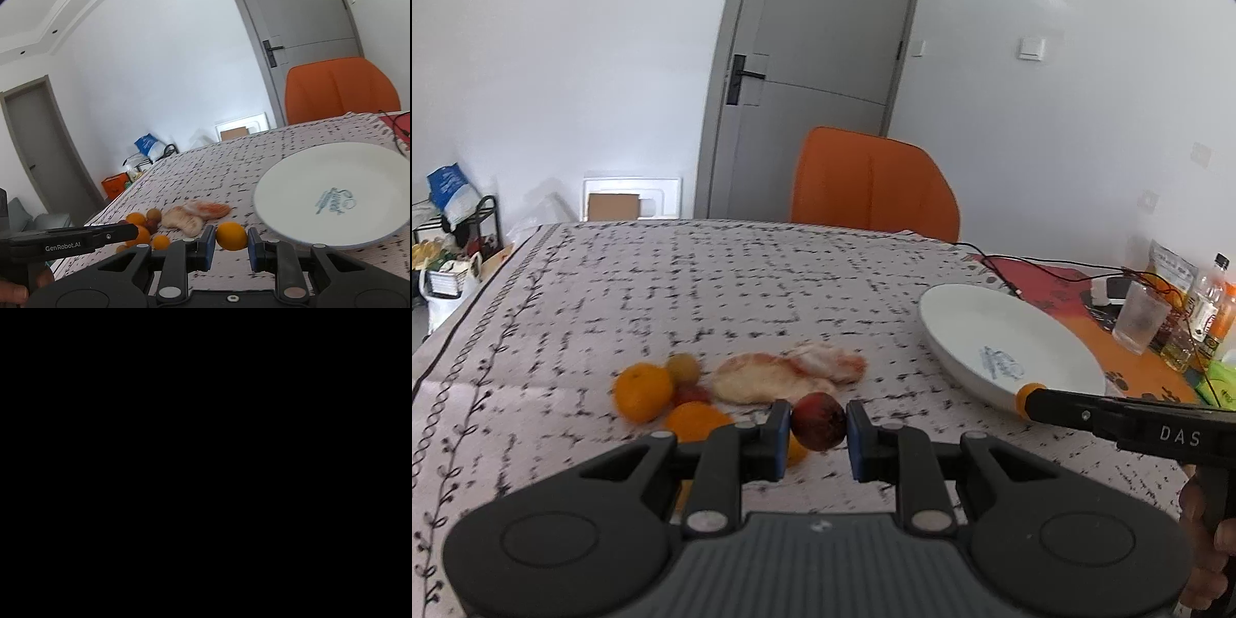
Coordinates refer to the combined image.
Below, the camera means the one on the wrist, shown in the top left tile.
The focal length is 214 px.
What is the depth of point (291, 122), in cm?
69.9
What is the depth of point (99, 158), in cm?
237.1
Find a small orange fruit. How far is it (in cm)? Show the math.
Position in the image: (232, 236)
Edges: (232, 222), (232, 250)
Apparent size = 250 - 222 = 28 px
Real size ~ 1.8 cm
Distance = focal length * real size / apparent size = 214 * 1.8 / 28 = 13.8 cm
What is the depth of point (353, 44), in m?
1.23
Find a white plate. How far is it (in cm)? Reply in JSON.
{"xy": [338, 191], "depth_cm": 25.4}
